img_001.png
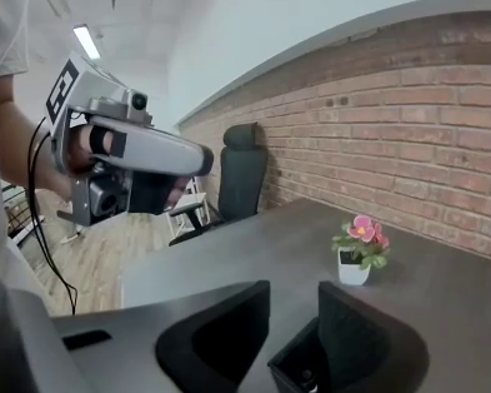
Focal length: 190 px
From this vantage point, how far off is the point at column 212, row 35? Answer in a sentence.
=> It's roughly 130.5 cm from the lens.
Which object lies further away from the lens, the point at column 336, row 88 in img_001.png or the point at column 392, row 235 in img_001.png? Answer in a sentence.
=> That's the point at column 336, row 88 in img_001.png.
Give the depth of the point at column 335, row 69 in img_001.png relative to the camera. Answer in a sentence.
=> Its depth is about 59.4 cm.
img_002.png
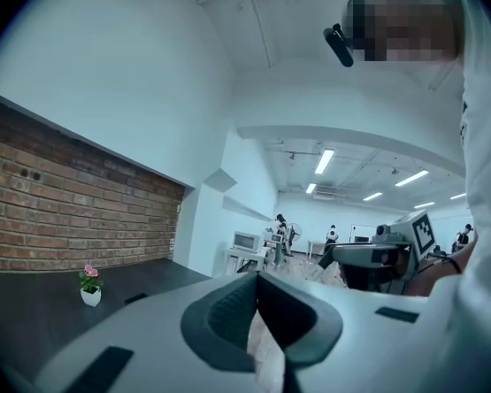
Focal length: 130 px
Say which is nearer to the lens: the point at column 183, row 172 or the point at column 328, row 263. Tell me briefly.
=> Closer: the point at column 328, row 263
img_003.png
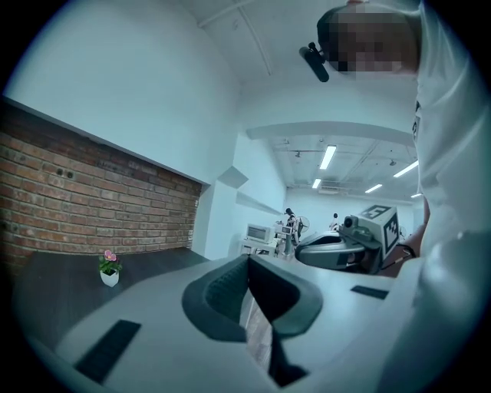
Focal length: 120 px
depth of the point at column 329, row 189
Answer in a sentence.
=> The point at column 329, row 189 sits about 430.4 cm away.
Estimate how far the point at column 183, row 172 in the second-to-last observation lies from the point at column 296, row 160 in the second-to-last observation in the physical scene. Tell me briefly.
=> About 321.3 cm.
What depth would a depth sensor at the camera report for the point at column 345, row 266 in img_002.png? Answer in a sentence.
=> It's 17.1 cm away.
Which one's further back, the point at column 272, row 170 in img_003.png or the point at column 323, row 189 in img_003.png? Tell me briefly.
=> Probably the point at column 323, row 189 in img_003.png.
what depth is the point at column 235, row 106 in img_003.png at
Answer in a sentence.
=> The camera is 133.3 cm from the point at column 235, row 106 in img_003.png.
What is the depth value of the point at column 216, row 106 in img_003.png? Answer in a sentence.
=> It's about 104.6 cm away.
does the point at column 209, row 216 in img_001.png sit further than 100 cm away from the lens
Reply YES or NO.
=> YES
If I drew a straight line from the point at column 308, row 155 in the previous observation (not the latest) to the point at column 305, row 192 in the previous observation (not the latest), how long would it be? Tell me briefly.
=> About 211.0 cm apart.
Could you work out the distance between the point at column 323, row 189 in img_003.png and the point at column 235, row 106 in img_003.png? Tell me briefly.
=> About 468.8 cm apart.
